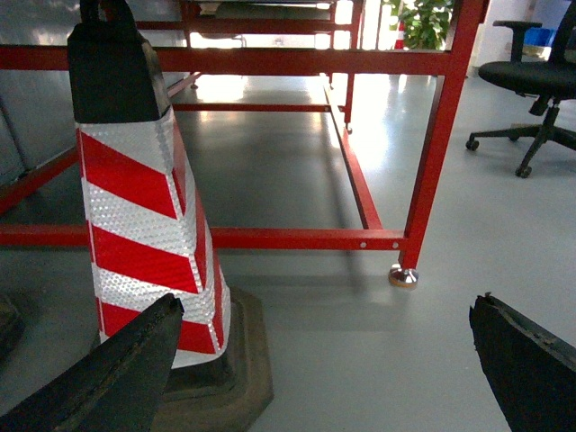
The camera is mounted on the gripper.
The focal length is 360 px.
Q: Tell me the distance between the camera and the point at <391, 275>. A rough figure will do.
A: 97 cm
Q: Tell me the distance between the camera and the point at <530, 328>. A rough figure will do.
A: 8 cm
Q: Tell me the distance between the camera and the point at <104, 216>. A rough figure will do.
A: 50 cm
Q: Tell me the distance between the camera and the point at <175, 149>. A rough figure will do.
A: 52 cm
Q: Tell me the distance between the camera and the point at <523, 325>. A rough figure will do.
A: 8 cm
